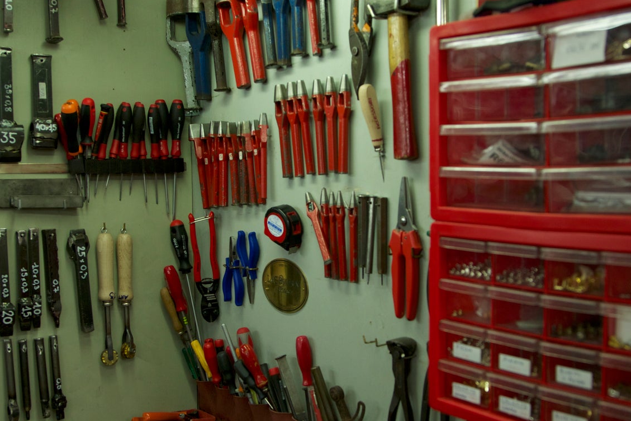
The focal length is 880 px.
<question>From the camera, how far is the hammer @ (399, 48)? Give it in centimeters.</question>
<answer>The hammer @ (399, 48) lies at roughly 118.5 centimeters from the camera.</answer>
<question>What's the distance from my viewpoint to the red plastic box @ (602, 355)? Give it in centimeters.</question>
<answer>The distance between the lens and the red plastic box @ (602, 355) is 88.8 centimeters.</answer>
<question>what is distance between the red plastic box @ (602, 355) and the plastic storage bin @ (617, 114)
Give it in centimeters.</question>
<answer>From the red plastic box @ (602, 355) to the plastic storage bin @ (617, 114) it is 24.2 centimeters.</answer>
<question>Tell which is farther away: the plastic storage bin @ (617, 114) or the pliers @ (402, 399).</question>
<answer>Of the plastic storage bin @ (617, 114) and the pliers @ (402, 399), the one sitting further away is the pliers.</answer>
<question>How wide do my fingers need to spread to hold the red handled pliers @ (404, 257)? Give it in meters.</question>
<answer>The estimated width of the red handled pliers @ (404, 257) is 0.043 meters.</answer>
